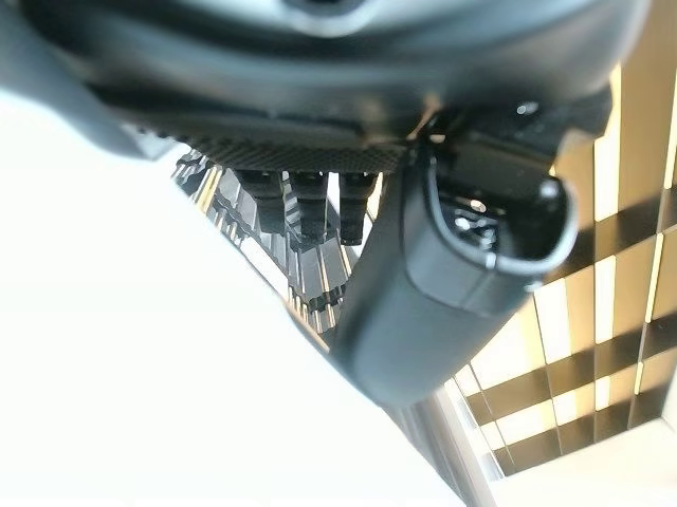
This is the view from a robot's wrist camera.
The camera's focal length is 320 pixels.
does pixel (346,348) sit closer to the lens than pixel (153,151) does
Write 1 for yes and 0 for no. 1
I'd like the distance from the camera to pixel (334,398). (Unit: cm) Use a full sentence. Relative to the camera, pixel (334,398) sits at a depth of 7.8 centimeters.
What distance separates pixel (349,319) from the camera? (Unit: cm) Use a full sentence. The camera is separated from pixel (349,319) by 7.0 centimeters.
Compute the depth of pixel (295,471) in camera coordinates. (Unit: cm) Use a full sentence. Pixel (295,471) appears at a camera distance of 6.8 centimeters.
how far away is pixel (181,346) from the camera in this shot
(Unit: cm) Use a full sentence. Pixel (181,346) has a depth from the camera of 6.5 centimeters.
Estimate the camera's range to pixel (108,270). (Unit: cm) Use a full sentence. The distance between the camera and pixel (108,270) comes out to 6.6 centimeters.
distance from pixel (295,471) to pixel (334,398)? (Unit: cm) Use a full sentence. Pixel (295,471) and pixel (334,398) are 1.7 centimeters apart.
